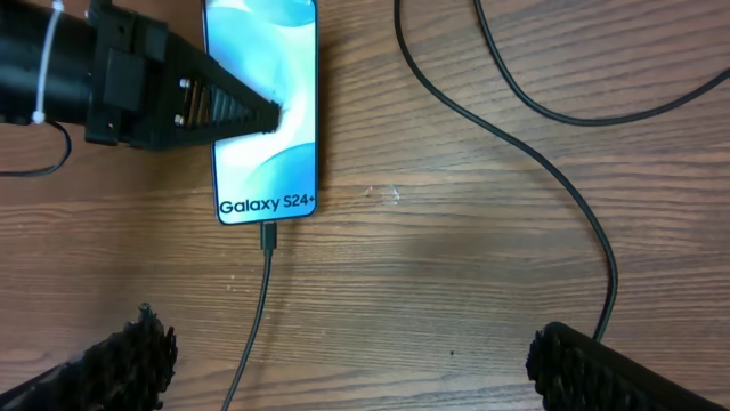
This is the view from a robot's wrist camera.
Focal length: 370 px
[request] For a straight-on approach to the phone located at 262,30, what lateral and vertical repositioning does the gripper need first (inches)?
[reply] 2.7 inches left, 2.9 inches up
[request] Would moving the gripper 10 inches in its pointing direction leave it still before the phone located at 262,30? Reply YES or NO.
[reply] NO
